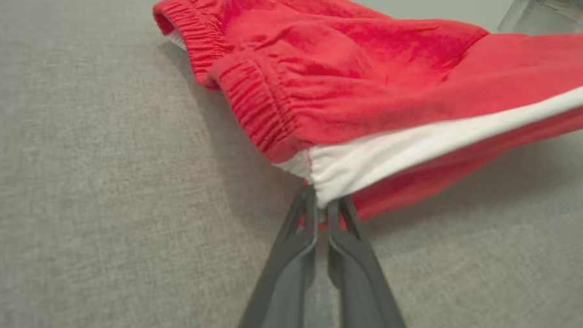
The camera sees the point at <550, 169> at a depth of 20.6cm.
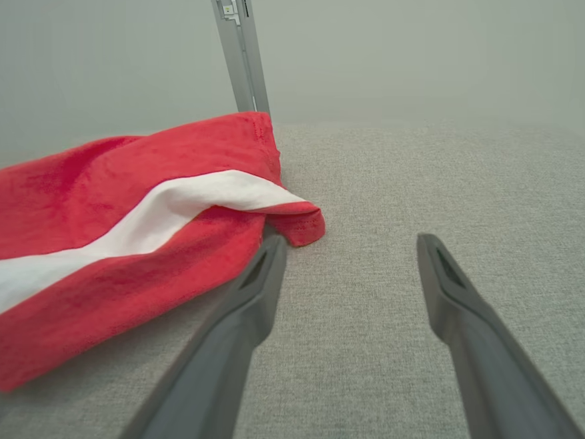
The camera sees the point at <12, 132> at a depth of 89.7cm.
